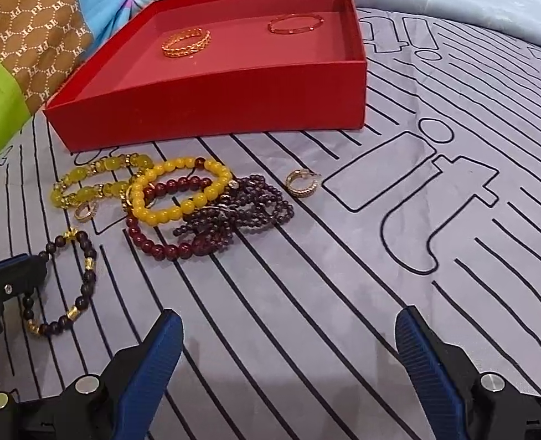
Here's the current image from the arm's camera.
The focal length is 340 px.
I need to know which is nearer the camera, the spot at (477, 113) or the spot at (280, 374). the spot at (280, 374)
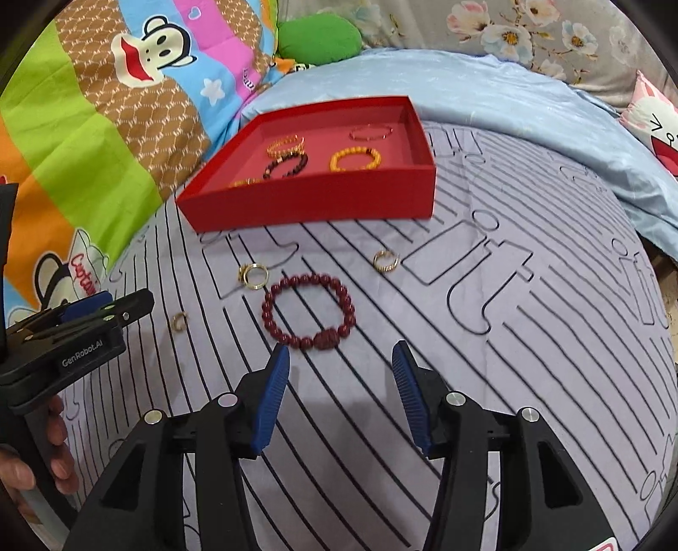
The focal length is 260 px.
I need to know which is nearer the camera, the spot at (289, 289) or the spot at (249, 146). the spot at (289, 289)
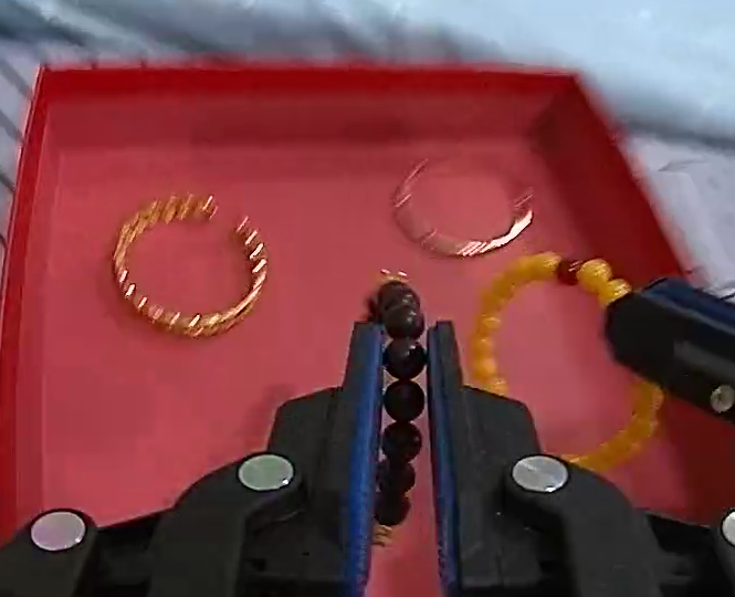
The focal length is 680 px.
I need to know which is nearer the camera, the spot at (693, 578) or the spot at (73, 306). the spot at (693, 578)
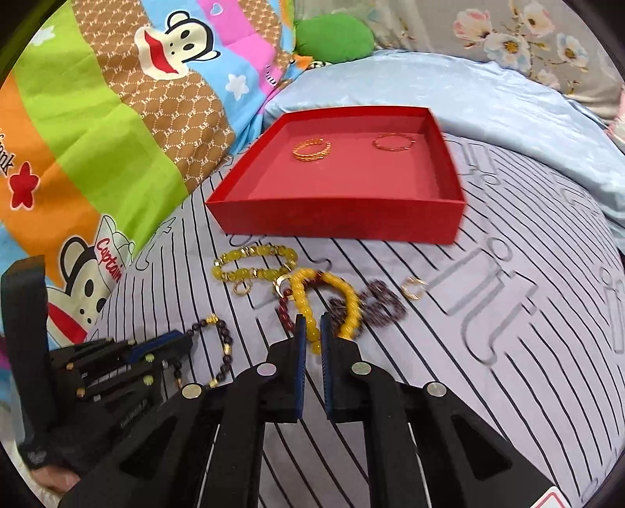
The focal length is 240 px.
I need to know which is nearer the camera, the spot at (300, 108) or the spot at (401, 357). the spot at (401, 357)
